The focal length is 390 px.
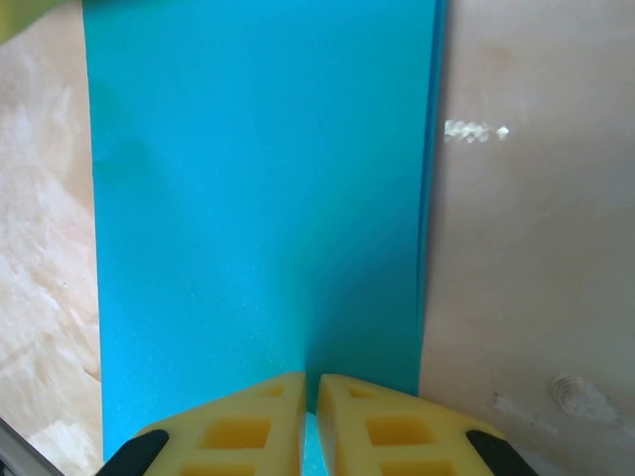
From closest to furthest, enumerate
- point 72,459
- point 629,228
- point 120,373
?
1. point 629,228
2. point 120,373
3. point 72,459

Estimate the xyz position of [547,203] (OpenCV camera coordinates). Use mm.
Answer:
(34, -6, 57)

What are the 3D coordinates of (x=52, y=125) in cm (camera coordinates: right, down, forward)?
(-8.6, -3.8, 12.5)

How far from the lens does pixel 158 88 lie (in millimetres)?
94

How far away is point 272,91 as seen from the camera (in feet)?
0.252

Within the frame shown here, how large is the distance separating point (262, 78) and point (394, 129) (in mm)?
30

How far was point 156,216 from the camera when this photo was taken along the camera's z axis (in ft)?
0.350

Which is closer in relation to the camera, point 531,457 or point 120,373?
point 531,457

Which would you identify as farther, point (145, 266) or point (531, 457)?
point (145, 266)

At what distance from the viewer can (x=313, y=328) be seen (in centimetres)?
8.6

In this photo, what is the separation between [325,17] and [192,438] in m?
0.073

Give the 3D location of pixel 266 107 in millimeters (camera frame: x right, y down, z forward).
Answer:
(-10, -27, 79)

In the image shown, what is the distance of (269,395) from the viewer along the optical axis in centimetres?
7.8

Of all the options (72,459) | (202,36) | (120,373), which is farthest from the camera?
(72,459)

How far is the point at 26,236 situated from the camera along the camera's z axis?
0.156 m

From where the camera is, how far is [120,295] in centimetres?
12.7

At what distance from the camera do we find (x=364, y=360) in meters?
0.081

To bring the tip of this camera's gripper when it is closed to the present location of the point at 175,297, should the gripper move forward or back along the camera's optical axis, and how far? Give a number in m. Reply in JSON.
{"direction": "forward", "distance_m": 0.018}

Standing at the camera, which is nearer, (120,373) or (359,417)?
(359,417)

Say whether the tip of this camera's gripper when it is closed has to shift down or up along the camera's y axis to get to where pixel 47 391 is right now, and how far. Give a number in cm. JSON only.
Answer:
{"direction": "down", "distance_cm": 3.7}

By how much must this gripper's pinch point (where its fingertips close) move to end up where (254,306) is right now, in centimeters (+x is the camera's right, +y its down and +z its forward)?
(-1.6, -2.0, 0.1)

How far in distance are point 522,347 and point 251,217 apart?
2.32 inches

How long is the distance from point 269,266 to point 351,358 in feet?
0.089

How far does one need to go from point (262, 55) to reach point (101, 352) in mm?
125

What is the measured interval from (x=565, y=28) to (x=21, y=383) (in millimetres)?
265

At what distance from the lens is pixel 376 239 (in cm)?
7.2

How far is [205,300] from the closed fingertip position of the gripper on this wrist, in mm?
38
